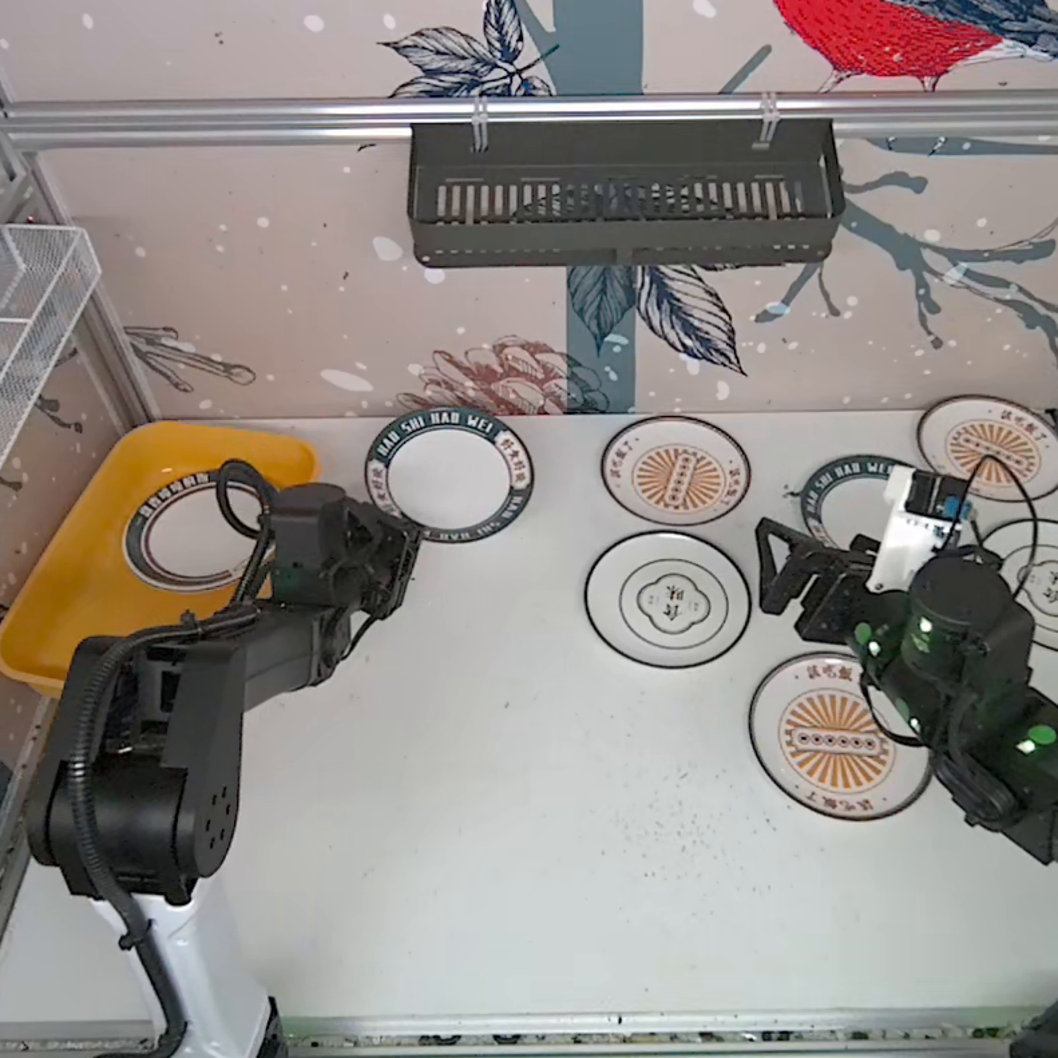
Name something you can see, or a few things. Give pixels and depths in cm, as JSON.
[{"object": "aluminium frame post", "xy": [55, 205], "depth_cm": 101.2}, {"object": "black hanging basket", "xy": [546, 202], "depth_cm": 107.2}]
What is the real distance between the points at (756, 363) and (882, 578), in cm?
57.5
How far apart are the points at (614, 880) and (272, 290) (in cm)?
74.2
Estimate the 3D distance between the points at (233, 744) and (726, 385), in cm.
84.4
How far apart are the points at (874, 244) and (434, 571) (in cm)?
61.2
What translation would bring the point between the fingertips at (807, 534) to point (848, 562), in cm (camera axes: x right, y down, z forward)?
0.3, 1.7, -10.4
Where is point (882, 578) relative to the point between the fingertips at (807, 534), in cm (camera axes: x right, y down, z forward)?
2.8, 2.8, -9.9
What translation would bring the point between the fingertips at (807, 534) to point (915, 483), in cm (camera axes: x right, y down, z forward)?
4.7, -3.8, -10.9
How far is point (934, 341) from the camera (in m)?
1.193
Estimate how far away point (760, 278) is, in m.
1.126
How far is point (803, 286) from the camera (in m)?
1.133
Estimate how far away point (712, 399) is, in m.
1.243
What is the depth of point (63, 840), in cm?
50.4
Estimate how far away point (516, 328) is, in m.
1.169
